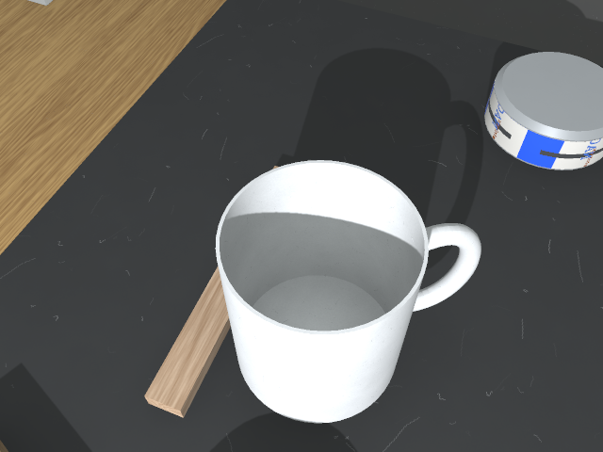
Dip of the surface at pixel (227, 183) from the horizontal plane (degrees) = 0
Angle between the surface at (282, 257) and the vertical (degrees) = 0
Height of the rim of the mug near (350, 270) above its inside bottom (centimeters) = 9.5
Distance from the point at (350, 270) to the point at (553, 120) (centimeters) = 16.3
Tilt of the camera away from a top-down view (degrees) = 37
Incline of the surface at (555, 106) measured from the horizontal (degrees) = 0
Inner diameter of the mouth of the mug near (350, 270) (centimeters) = 8.2
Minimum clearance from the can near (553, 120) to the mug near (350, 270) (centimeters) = 12.3
